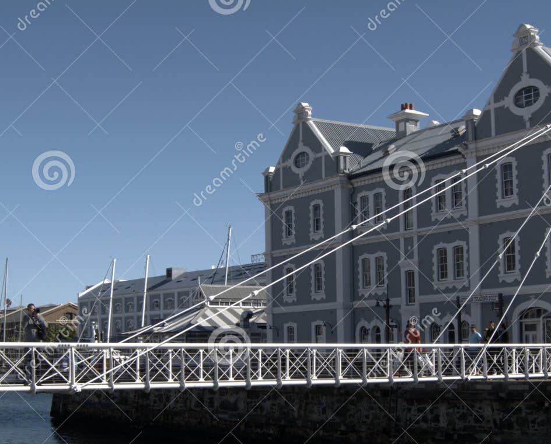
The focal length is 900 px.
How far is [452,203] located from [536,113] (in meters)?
6.08

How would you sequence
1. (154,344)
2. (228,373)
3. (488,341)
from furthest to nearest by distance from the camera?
(488,341)
(228,373)
(154,344)

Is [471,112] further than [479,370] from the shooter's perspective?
Yes

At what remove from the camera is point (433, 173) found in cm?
4277

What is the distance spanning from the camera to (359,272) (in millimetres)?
46460

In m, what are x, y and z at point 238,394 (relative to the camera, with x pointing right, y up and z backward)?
(-1.74, -8.09, -41.93)

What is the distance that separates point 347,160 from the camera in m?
47.7

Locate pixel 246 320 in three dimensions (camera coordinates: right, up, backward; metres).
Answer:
(-1.92, -6.51, -59.51)

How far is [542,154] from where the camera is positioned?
3711cm

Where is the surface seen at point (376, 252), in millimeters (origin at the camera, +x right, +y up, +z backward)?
(5157, -1544, -45513)

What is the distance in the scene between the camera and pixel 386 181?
45.0 meters

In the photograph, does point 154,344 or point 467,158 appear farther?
point 467,158

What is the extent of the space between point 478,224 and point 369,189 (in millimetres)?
7871

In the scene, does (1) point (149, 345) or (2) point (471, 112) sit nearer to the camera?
(1) point (149, 345)

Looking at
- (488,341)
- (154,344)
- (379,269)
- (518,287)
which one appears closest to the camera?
(154,344)

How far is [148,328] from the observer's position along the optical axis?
2951 centimetres

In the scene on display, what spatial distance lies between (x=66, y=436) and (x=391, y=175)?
22.6m

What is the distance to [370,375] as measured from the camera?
2937cm

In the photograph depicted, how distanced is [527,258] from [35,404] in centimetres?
5231

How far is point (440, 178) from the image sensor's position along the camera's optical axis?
138 ft

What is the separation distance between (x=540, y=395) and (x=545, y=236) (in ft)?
28.7

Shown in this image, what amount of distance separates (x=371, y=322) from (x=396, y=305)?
2.01 meters

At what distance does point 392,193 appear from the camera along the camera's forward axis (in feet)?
147
